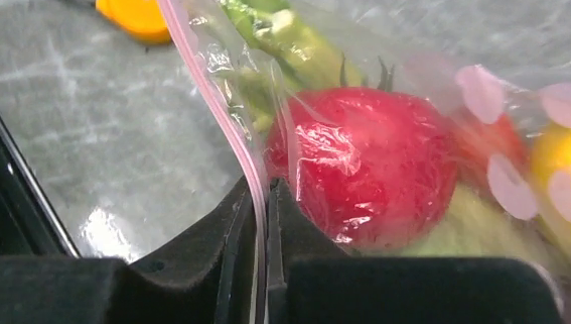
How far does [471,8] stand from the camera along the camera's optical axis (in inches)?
12.66

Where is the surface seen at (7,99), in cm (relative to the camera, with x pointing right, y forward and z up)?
(-19.1, 29.3, 4.3)

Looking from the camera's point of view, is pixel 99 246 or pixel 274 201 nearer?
pixel 274 201

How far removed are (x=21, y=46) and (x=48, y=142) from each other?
0.238ft

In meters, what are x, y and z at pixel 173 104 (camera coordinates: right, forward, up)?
(-0.077, 0.299, 0.040)

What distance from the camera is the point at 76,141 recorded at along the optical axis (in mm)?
292

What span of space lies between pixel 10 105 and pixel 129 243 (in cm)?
12.6

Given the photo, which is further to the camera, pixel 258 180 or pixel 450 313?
pixel 258 180

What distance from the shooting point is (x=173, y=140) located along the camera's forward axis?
0.296 meters

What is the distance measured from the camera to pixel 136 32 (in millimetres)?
286

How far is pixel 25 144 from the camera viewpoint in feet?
0.951

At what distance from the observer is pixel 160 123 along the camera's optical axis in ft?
0.974

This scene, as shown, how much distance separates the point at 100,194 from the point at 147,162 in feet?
0.121

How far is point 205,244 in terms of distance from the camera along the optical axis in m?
0.088

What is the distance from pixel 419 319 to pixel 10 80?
33.7cm

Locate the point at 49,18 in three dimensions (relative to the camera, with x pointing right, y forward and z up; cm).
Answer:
(-16.8, 30.1, 10.2)

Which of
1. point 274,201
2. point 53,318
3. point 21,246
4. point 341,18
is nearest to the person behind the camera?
point 53,318

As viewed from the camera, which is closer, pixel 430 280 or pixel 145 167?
pixel 430 280

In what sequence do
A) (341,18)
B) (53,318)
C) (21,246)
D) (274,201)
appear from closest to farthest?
1. (53,318)
2. (274,201)
3. (21,246)
4. (341,18)

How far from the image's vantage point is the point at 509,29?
12.65 inches

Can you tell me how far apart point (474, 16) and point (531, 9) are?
0.045 m

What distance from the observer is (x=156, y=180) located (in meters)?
0.292

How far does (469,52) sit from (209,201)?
21.5 centimetres
